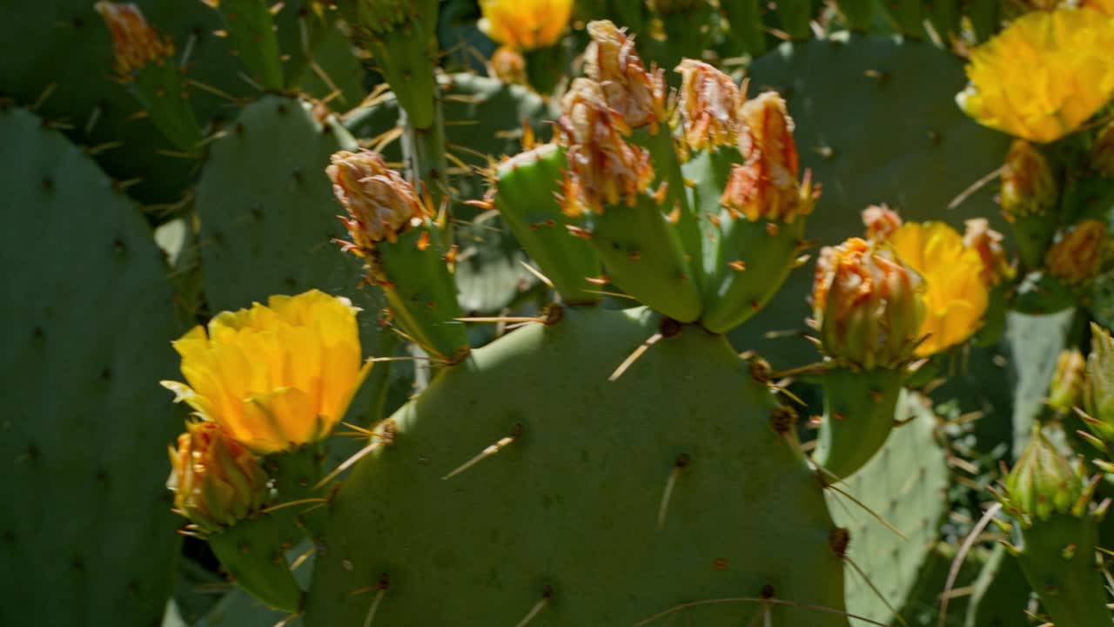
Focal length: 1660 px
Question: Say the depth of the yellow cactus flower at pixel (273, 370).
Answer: roughly 58.7 cm

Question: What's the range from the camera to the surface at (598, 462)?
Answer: roughly 60.0 cm

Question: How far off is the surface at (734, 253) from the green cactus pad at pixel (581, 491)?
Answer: roughly 10.3 cm

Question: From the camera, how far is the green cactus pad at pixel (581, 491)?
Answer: roughly 60.1 cm

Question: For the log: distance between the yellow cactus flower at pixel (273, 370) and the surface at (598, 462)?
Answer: roughly 12.0 cm

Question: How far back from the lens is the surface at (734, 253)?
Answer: roughly 57.8 cm

